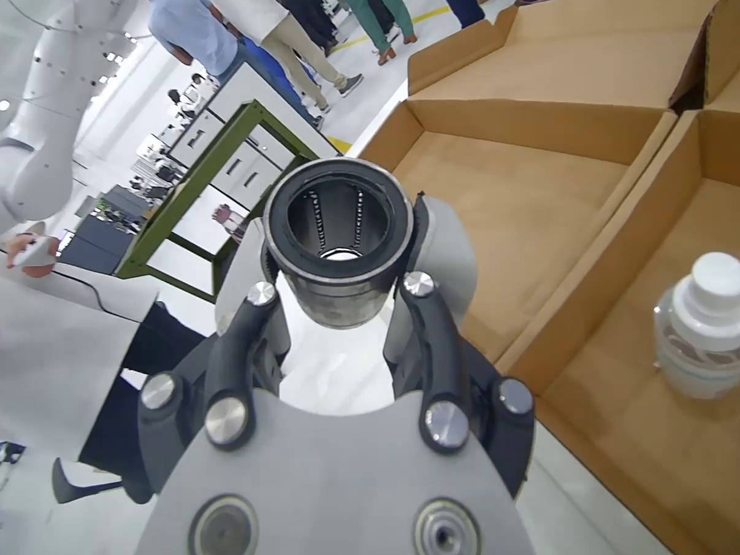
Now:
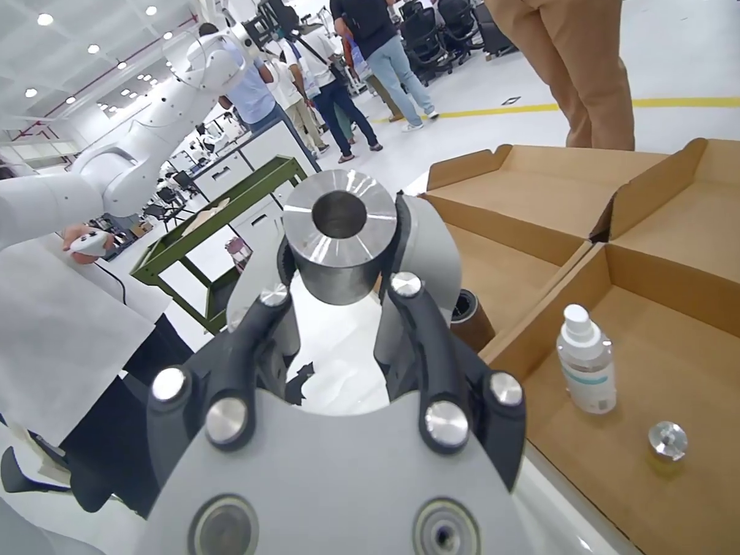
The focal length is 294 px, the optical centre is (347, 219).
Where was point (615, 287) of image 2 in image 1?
[708, 182]
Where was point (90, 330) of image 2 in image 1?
[69, 343]
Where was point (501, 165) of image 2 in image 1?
[506, 39]
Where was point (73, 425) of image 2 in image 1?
[85, 438]
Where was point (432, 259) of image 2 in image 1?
moved
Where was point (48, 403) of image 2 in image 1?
[50, 425]
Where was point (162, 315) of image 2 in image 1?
[153, 307]
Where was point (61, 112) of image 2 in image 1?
hidden
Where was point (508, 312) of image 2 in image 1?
[542, 245]
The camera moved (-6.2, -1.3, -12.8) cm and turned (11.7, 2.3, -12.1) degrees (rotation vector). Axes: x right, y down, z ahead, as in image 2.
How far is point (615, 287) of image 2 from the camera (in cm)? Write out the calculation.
Same point in image 1: (708, 182)
Lens distortion: too large to triangulate
Depth: about 31.7 cm
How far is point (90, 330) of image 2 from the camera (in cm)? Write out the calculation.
Same point in image 1: (69, 343)
Lens distortion: too large to triangulate
Depth: about 58.6 cm
